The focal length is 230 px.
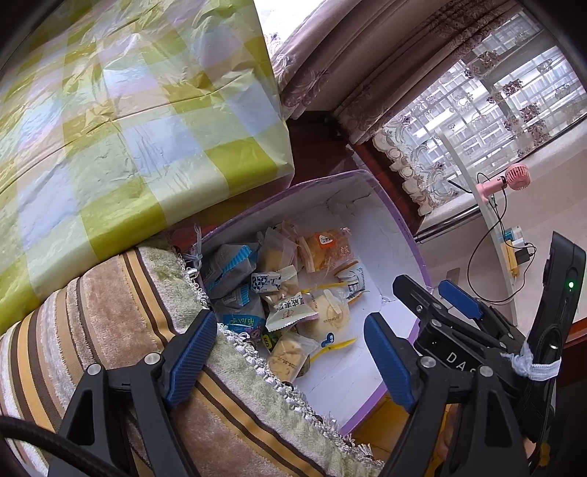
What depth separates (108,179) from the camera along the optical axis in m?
0.119

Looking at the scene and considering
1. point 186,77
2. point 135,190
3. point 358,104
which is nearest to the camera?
point 135,190

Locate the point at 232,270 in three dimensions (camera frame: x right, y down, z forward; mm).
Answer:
(-54, 16, 213)

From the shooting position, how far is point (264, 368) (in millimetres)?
122

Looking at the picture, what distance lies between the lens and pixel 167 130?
15.6cm

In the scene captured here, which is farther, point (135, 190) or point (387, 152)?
point (387, 152)

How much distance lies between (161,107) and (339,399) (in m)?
0.391

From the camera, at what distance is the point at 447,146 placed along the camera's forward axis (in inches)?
16.67

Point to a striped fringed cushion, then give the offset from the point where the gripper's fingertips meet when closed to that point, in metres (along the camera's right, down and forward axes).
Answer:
(110, 322), offset (-0.081, -0.003, -0.055)

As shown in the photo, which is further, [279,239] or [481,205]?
[481,205]

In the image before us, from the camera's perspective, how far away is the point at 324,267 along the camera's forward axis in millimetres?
315

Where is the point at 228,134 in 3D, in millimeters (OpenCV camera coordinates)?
(-57, -113, 187)

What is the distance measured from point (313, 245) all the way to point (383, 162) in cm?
155.7

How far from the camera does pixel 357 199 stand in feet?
1.245

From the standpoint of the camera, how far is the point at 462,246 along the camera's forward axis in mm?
915

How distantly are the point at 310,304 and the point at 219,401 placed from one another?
0.747 ft

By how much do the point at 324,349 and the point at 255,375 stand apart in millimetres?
217

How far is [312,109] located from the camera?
1273mm
